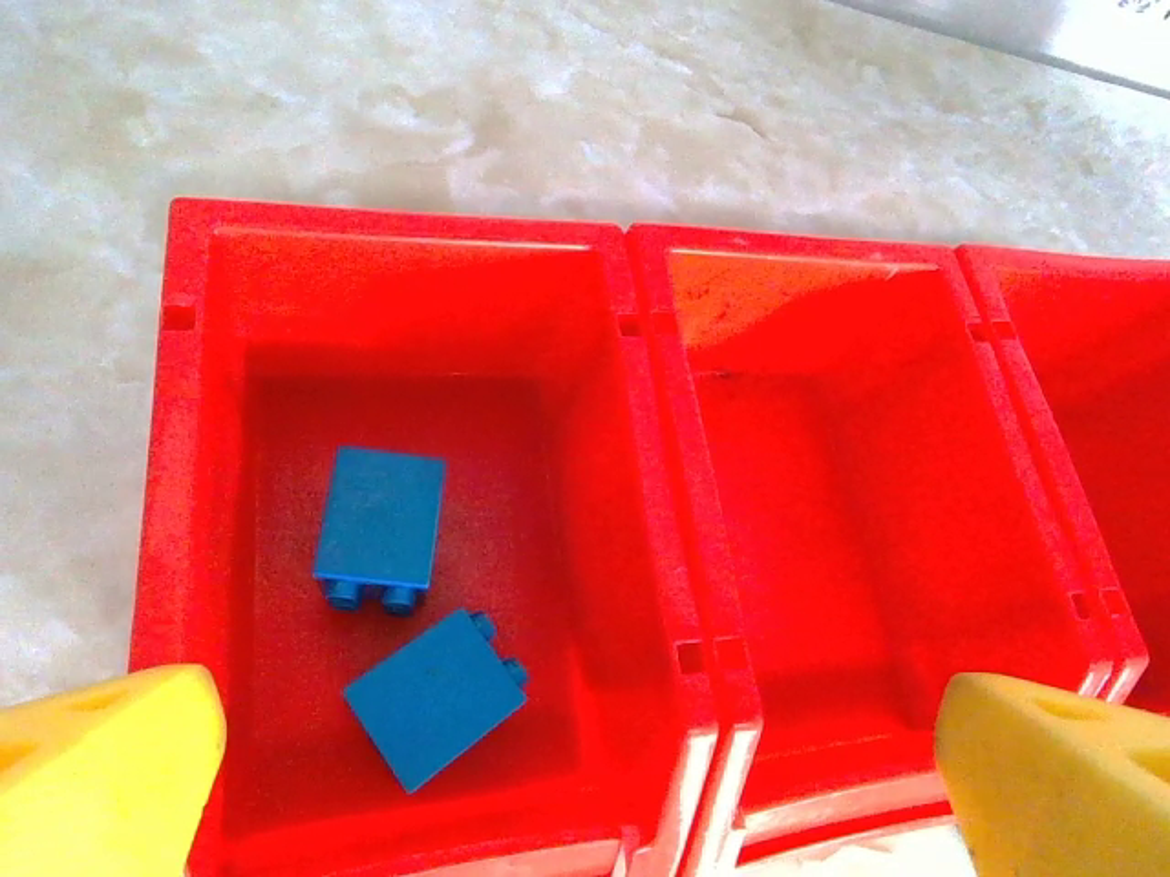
nearest pick (the red tray seen at (x=468, y=342), the blue lego seen at (x=445, y=689)) = The blue lego.
the blue lego seen at (x=445, y=689) est. width = 0.04 m.
measured distance the red tray seen at (x=468, y=342) to the blue lego seen at (x=445, y=689) = 0.11 m.
